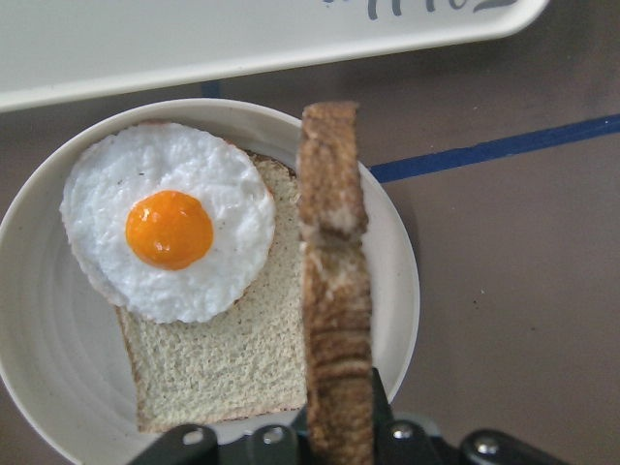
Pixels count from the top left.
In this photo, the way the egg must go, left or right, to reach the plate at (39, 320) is left.
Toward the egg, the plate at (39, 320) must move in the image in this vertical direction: up.
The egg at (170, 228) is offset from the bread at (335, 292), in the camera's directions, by 0.065 meters left, 0.014 meters up and 0.093 meters forward.
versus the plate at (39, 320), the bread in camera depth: closer
